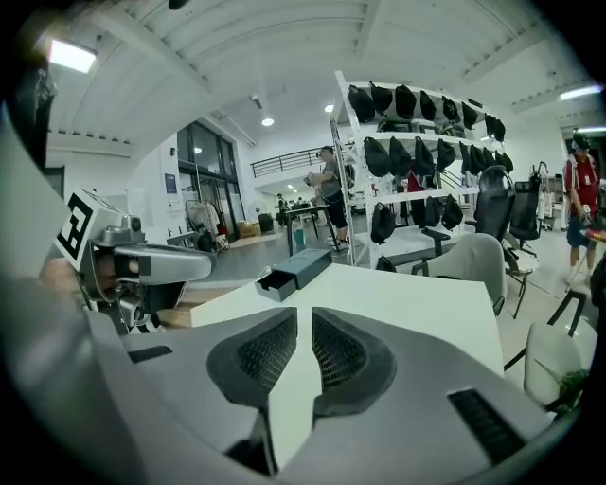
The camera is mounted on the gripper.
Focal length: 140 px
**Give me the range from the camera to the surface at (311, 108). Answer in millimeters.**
about 4616 millimeters

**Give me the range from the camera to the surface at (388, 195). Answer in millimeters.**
about 825 millimeters

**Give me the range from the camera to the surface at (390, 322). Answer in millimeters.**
about 277 millimeters

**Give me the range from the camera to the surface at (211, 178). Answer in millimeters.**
about 4010 millimeters

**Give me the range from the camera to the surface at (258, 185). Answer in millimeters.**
about 5643 millimeters

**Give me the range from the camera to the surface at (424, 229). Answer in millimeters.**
about 892 millimeters

